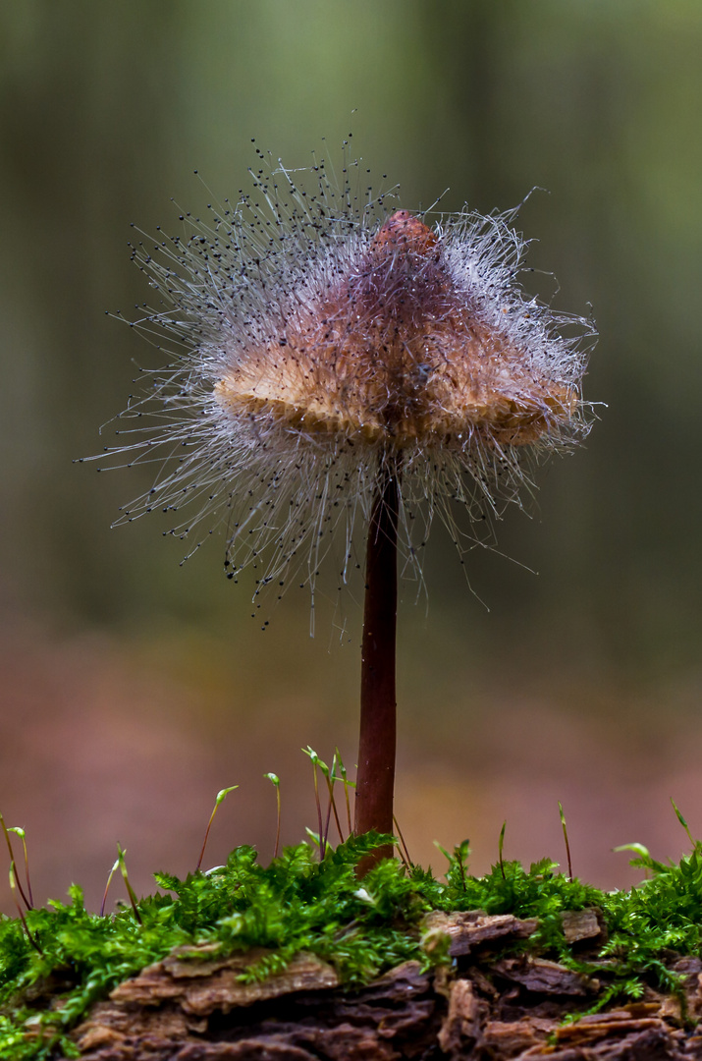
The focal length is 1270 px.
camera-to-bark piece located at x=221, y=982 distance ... 0.088 m
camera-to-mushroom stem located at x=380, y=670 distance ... 0.102 m
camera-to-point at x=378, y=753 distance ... 0.102 m
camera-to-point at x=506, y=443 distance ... 0.103 m
